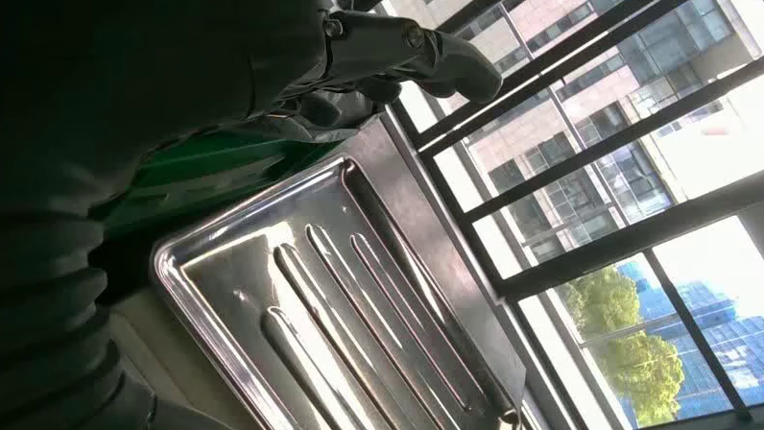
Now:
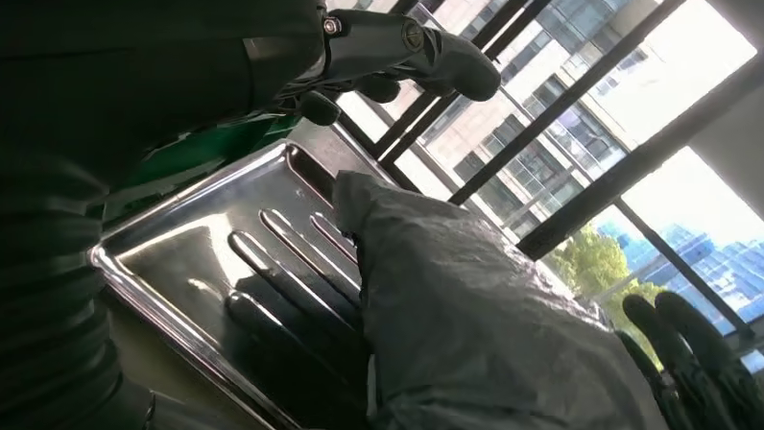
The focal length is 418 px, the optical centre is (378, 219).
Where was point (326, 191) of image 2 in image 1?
[371, 212]
